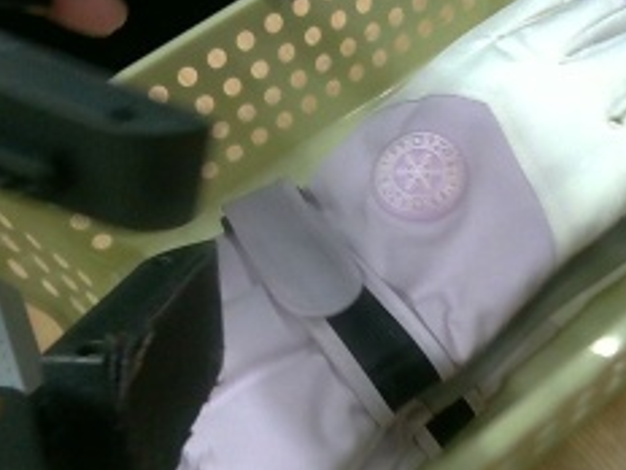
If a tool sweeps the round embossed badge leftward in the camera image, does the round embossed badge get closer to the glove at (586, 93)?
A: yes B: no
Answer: B: no
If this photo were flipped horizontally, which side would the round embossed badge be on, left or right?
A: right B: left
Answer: B: left
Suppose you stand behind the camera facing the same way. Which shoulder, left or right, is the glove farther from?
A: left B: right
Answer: A: left
